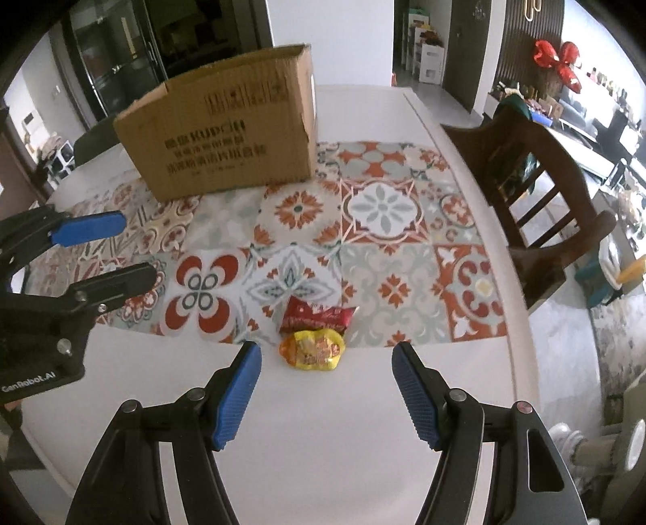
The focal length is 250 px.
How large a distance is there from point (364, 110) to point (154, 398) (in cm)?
52.3

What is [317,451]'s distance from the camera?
0.491 feet

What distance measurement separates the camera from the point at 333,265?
0.733 feet

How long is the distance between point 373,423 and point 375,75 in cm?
143.1

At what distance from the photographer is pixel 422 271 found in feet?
0.702

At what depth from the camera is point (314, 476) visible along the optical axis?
0.140 metres

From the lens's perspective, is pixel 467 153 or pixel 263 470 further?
pixel 467 153

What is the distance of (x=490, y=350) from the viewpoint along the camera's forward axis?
0.569 ft

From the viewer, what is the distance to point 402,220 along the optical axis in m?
0.244

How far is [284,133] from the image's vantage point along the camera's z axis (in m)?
0.217

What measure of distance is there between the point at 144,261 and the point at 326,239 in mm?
226

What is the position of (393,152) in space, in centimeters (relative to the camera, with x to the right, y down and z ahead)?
(9.3, -17.4, 30.5)

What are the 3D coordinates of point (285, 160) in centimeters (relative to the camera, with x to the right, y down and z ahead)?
(-4.5, -12.9, 24.8)

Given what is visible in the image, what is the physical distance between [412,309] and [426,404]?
0.429ft

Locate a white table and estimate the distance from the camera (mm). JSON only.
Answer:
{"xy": [363, 444], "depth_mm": 150}

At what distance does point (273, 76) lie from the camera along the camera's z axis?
0.528 ft

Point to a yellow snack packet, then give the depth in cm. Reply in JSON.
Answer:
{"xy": [313, 348], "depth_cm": 17.0}

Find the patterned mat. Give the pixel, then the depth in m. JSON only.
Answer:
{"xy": [384, 210], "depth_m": 0.252}

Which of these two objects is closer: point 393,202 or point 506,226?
point 393,202

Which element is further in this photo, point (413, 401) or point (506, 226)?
point (506, 226)

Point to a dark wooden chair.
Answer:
(570,169)

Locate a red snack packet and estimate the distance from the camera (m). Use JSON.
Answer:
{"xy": [317, 317], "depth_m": 0.182}

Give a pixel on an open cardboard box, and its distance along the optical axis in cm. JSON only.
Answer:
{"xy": [226, 129], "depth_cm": 20.7}
